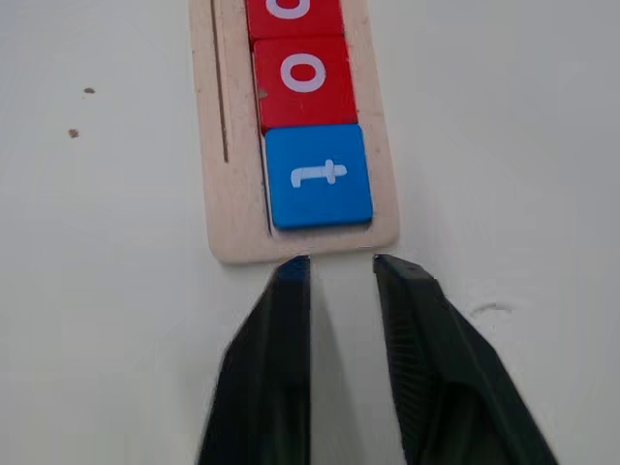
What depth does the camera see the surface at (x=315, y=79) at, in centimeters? 12.4 cm.
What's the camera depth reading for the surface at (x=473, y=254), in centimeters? 13.8 cm.
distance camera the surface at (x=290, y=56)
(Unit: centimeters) 12.5 cm.
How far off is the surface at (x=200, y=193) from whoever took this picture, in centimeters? 12.8 cm.
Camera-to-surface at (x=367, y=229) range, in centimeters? 12.3 cm.
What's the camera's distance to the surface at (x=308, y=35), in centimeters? 12.7 cm.
